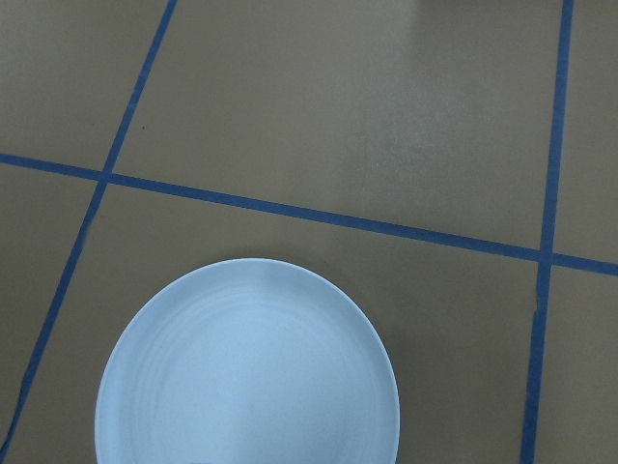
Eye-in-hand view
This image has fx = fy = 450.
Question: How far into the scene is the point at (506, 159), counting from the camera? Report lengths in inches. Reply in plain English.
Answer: Along the camera's viewing axis, the point at (506, 159) is 15.6 inches out.

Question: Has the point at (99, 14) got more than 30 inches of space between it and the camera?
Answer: no

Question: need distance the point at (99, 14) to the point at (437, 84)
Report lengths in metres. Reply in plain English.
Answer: The distance from the point at (99, 14) to the point at (437, 84) is 0.368 metres.

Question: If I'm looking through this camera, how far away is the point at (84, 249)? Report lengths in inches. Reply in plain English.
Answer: The point at (84, 249) lies at roughly 16.1 inches from the camera.

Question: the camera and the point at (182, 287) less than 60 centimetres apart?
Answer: yes

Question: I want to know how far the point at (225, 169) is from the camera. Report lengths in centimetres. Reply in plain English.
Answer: The camera sees the point at (225, 169) at a depth of 41.9 centimetres.

